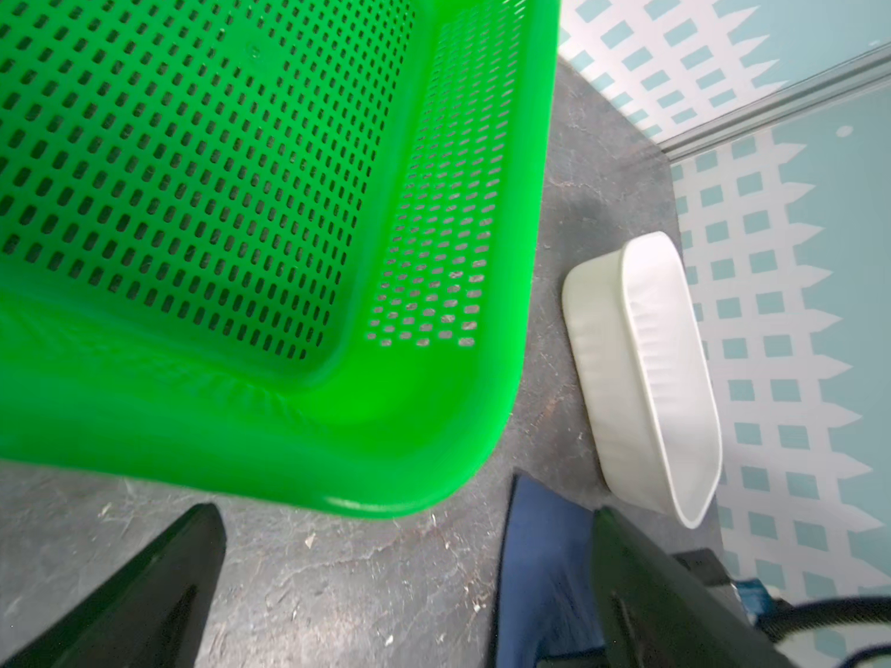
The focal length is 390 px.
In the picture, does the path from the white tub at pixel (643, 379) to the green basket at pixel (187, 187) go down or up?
up

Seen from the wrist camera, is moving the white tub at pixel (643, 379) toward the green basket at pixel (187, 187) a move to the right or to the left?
left

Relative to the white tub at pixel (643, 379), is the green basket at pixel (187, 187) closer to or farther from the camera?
closer

